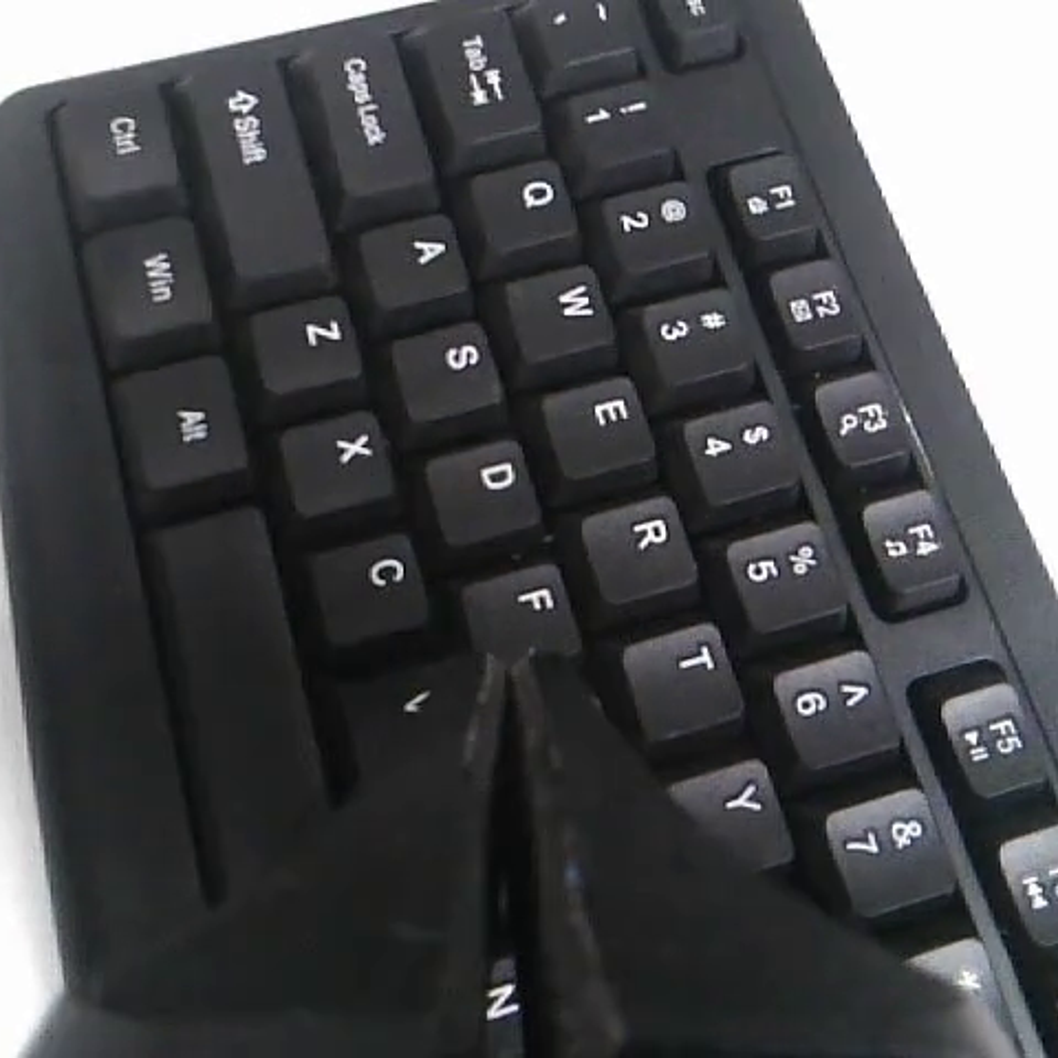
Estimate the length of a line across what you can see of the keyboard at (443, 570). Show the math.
Physical span ≈ 14.6 cm
Edges: (16, 619), (1014, 505)
Span in pixels = sqrt((1014 - 16)^2 + (619 - 505)^2) = 1004 px
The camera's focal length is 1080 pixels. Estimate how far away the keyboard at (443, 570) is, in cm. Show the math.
Distance from the camera = focal length * physical span / span in pixels = 1080 * 14.6 / 1004 = 15.7 cm
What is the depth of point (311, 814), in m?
0.143
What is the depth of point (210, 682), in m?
0.148
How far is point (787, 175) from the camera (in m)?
0.172
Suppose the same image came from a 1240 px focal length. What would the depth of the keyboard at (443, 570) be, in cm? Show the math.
Distance from the camera = focal length * physical span / span in pixels = 1240 * 14.6 / 1004 = 18.0 cm
